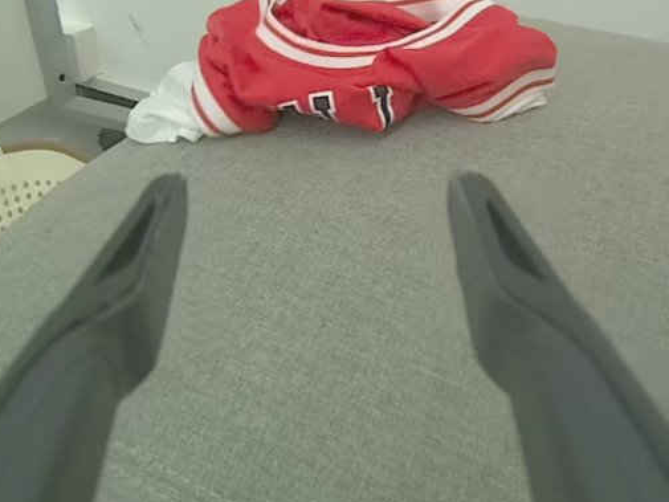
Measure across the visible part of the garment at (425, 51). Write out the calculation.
Actual span: about 20.7 cm
Edges: (196, 62), (553, 45)
Span in pixels = sqrt((553 - 196)^2 + (62 - 45)^2) = 357 px
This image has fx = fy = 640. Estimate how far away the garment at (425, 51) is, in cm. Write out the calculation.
Depth = focal length * actual span / span in pixels = 640 * 20.7 / 357 = 37.1 cm
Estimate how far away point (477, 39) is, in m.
0.35
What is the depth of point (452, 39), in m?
0.37
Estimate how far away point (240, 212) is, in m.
0.32
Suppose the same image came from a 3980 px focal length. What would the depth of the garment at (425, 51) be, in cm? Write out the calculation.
Depth = focal length * actual span / span in pixels = 3980 * 20.7 / 357 = 230.8 cm
